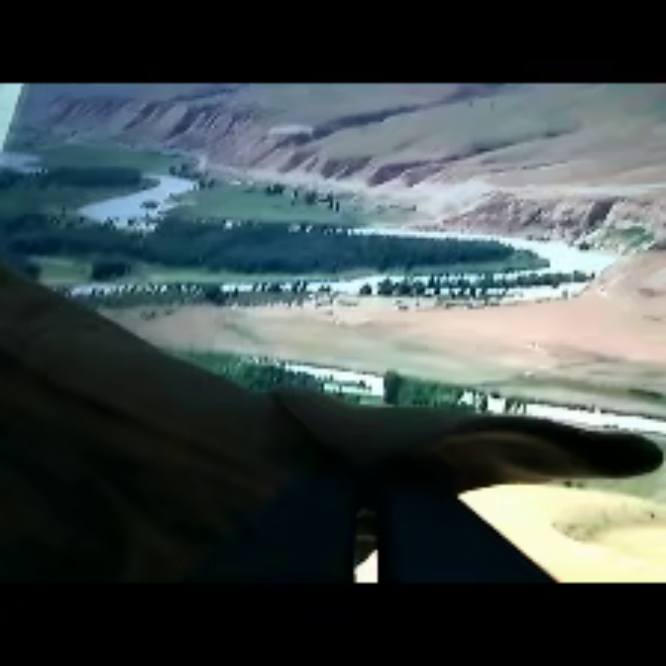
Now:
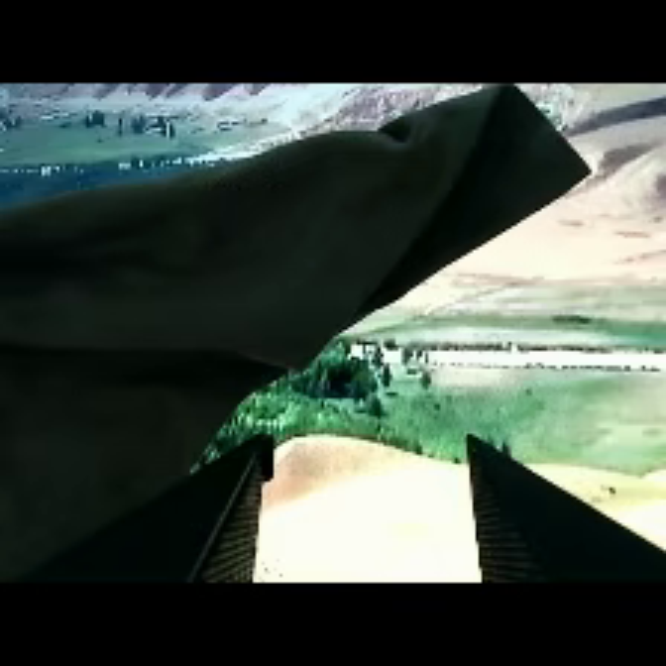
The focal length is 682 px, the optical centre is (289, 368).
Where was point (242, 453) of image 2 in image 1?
on the gripper
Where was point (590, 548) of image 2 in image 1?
on the gripper
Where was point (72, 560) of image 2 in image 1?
on the gripper
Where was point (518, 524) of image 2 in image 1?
on the gripper
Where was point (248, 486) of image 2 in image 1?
on the gripper
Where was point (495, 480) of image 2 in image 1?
on the gripper
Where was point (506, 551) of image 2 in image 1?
on the gripper
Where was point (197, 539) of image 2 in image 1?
on the gripper
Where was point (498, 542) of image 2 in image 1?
on the gripper
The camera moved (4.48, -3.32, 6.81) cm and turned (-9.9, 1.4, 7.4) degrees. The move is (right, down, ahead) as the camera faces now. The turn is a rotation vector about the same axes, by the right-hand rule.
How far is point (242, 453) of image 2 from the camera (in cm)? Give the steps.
In image 1: it moves with the camera, so can't triangulate
Depth by eye ≈ 15.3 cm
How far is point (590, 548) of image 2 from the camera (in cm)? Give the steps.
In image 1: it moves with the camera, so can't triangulate
Depth by eye ≈ 10.8 cm
